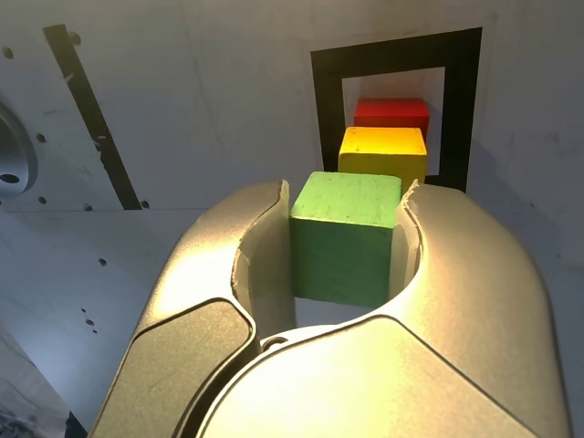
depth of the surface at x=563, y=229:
24cm
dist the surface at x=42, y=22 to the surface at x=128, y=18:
7cm
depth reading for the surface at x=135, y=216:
33cm
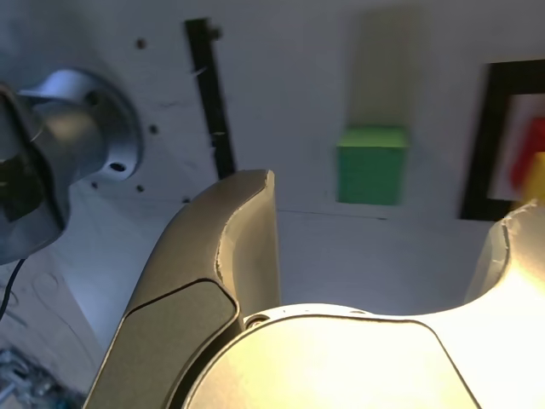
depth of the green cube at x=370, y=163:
20cm
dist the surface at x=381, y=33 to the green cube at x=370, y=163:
8cm
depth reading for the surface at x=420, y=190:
24cm
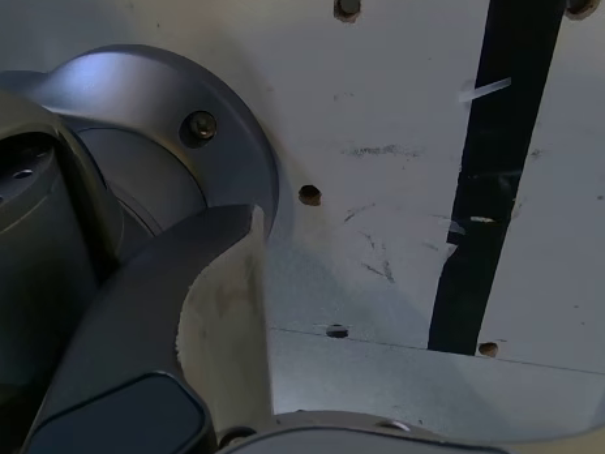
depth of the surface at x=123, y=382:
7cm
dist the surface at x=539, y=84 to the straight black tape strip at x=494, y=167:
3cm
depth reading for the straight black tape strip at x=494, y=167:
18cm
